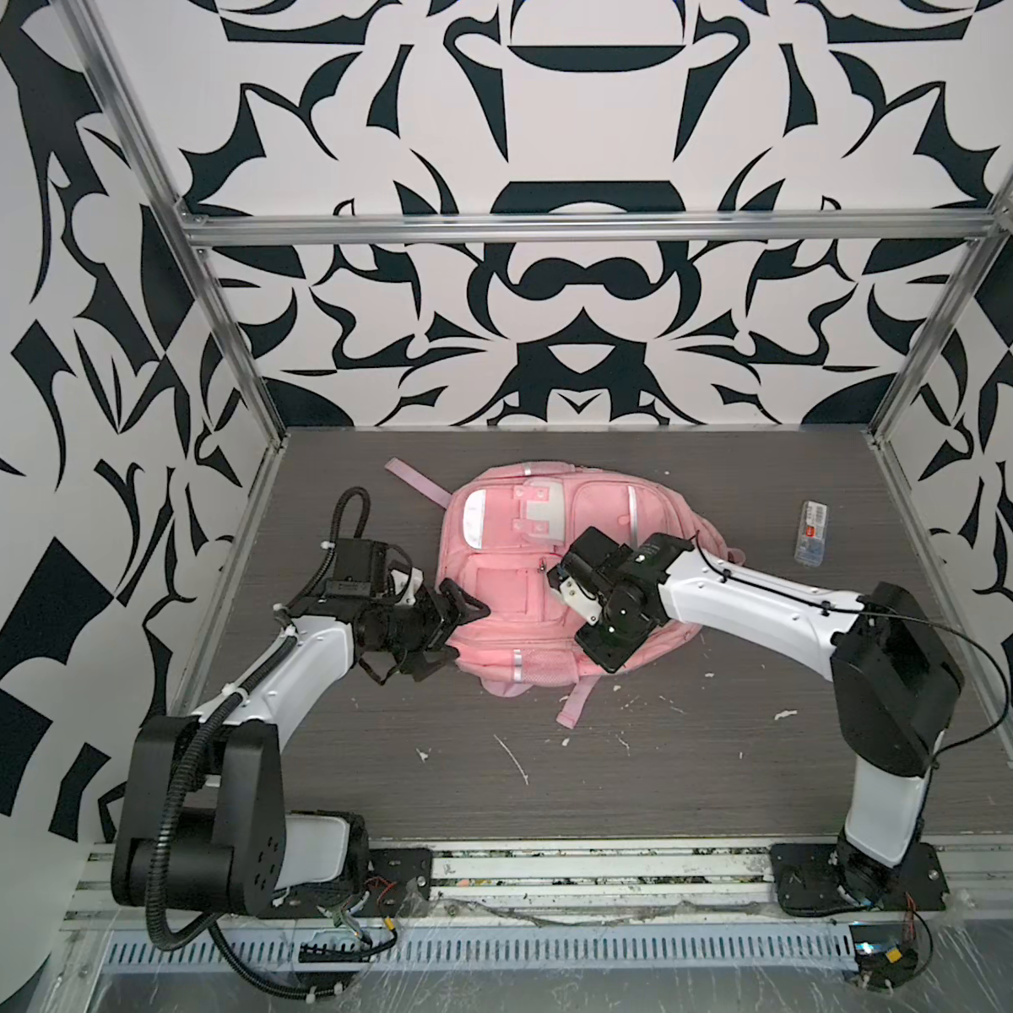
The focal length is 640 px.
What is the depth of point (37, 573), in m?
0.702
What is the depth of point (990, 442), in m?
0.993
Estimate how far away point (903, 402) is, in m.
1.204
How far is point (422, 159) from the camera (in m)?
0.897
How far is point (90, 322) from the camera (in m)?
0.793
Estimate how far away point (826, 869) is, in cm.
75.6
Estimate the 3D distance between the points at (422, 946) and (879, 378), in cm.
116.1
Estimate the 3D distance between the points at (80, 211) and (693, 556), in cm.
82.4
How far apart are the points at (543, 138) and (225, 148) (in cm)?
44.0
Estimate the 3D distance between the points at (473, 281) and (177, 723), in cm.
80.3
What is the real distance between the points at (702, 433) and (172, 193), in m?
0.966
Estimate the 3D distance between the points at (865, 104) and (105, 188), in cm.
99.7
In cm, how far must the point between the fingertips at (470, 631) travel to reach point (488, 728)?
13.5
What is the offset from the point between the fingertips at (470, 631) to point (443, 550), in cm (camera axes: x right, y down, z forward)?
-5.5, -10.2, 10.8
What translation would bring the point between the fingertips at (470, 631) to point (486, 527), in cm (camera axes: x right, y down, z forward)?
1.1, -13.8, 10.9
